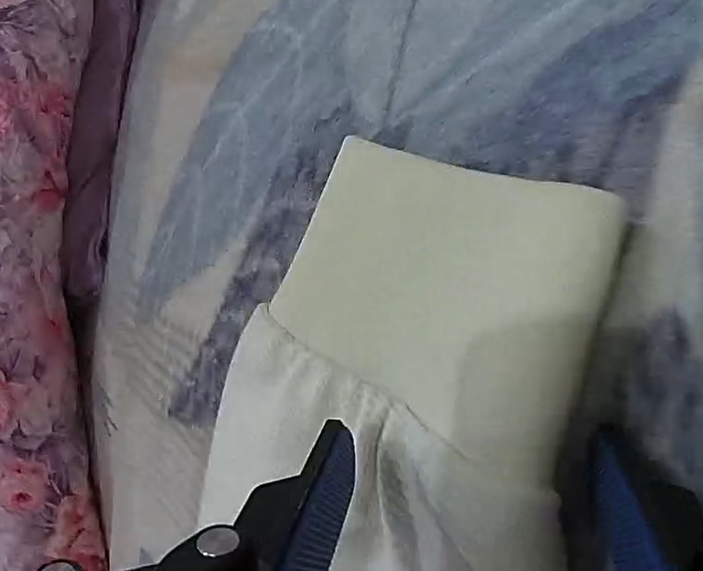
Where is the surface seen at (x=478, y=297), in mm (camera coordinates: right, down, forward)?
(28, 3, 125)

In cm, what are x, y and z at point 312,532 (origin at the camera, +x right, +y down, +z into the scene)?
(-0.8, 4.4, 9.5)

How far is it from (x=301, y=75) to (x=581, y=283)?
0.490 ft

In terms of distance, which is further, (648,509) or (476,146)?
(476,146)

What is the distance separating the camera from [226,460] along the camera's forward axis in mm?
185

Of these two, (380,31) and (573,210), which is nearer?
(573,210)

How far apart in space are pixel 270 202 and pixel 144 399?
0.166m

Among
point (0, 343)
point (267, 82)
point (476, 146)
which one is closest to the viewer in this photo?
point (476, 146)

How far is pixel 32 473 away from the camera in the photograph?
0.349 m

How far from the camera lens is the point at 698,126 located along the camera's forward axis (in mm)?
96

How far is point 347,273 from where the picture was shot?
15.9cm

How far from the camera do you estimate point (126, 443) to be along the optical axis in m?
0.343

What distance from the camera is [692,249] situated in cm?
9.7

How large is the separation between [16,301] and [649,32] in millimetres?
384

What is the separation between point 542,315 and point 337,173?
85mm

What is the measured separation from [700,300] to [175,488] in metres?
0.270

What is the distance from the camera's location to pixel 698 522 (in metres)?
0.072

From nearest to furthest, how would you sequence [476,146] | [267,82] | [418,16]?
[476,146]
[418,16]
[267,82]

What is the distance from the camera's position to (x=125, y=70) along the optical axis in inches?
16.15

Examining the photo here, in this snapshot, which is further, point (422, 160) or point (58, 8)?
point (58, 8)

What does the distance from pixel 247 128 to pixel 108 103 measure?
22.7cm

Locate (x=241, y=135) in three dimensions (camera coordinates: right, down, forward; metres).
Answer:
(-0.051, -0.066, 0.246)

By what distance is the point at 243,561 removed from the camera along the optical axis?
3.05 inches
